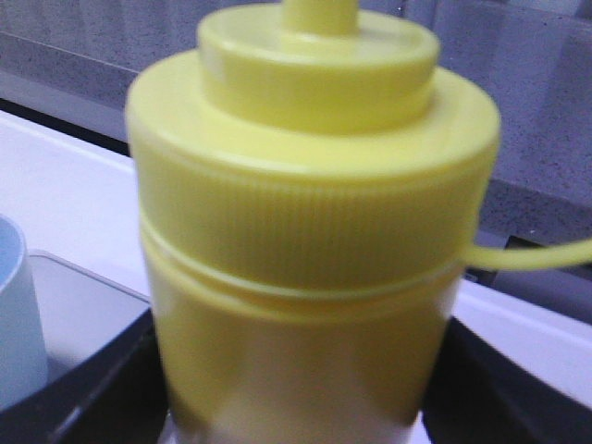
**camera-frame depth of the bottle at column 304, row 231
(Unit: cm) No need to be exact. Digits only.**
6

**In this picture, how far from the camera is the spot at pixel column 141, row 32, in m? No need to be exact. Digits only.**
0.48

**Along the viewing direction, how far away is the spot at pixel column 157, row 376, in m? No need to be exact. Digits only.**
0.09

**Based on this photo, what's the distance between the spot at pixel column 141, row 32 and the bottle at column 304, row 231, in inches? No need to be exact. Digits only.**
19

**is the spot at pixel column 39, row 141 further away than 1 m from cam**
No.

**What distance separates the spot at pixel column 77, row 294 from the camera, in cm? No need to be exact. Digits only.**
27

